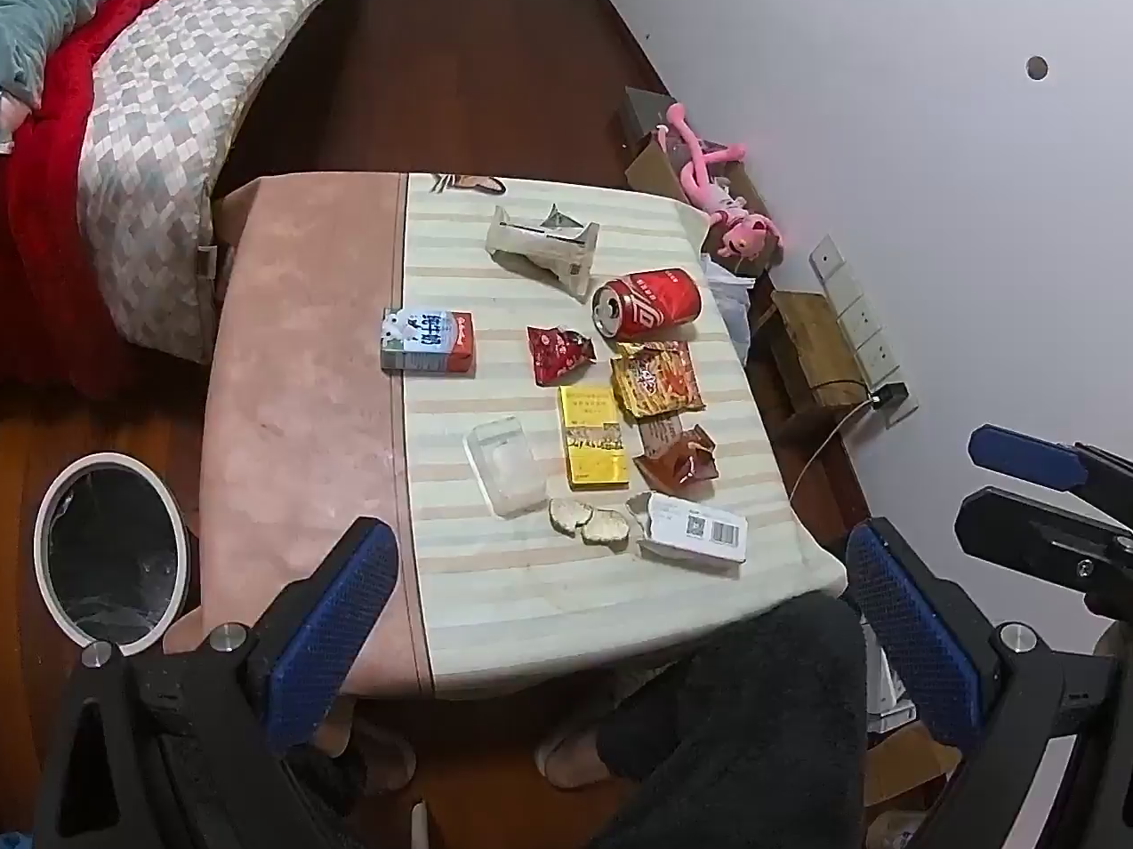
The longest side of the red can is approximately 4.7 inches.
The z-distance from the camera to the yellow wrapper at (x=593, y=443) is 20.0 inches.
From the red can at (x=627, y=307) to the yellow wrapper at (x=593, y=443) it is 5.7 inches.
The width of the yellow wrapper at (x=593, y=443) is 2.2 inches.
The red can sits 21.8 inches from the camera.
